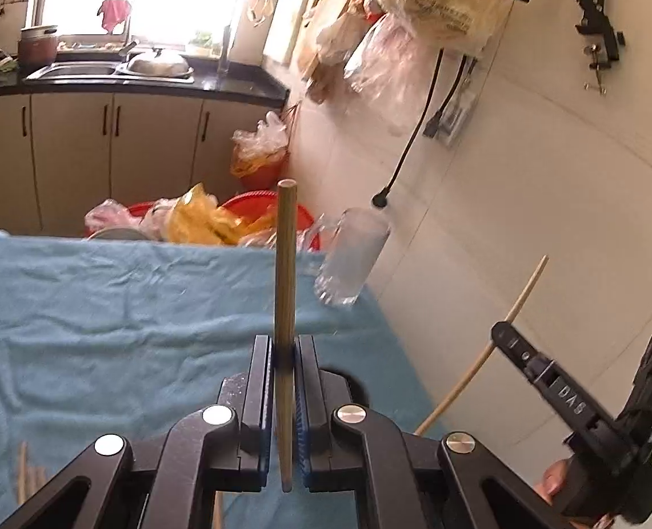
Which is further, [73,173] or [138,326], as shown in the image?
[73,173]

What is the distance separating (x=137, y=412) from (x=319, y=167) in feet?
3.046

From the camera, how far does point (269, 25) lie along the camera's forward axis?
1467 millimetres

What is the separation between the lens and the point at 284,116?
134.1cm

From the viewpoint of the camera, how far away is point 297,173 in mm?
1252

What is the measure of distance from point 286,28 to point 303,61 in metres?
0.528

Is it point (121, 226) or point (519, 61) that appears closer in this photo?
point (519, 61)

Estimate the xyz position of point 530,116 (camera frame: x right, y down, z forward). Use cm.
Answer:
(33.4, -22.9, 45.8)

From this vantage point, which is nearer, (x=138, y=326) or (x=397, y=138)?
(x=138, y=326)

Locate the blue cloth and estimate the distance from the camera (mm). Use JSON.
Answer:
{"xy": [87, 331], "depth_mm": 379}

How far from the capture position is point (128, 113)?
113.1cm

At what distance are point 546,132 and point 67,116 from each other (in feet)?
4.973

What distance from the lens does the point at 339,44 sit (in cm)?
81.1

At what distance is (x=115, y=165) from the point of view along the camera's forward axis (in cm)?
124.0

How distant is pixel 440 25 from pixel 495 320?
491 mm

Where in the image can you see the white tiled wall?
(602, 217)

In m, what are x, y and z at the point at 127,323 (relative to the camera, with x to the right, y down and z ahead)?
(-0.265, 0.083, 0.416)

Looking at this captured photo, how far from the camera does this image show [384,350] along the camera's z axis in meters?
0.554

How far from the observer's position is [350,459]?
0.234ft
